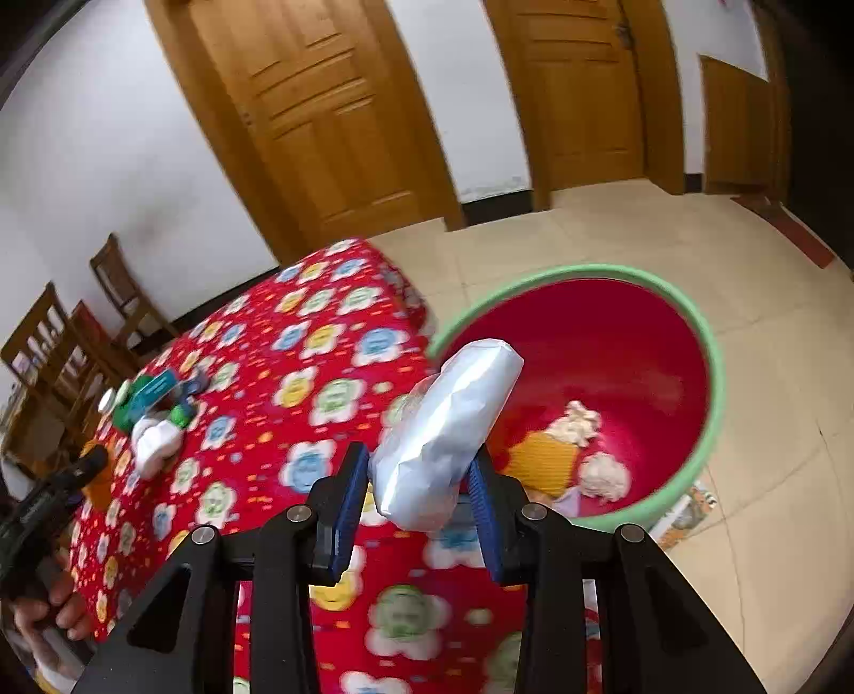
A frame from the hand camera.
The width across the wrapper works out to 28 mm.
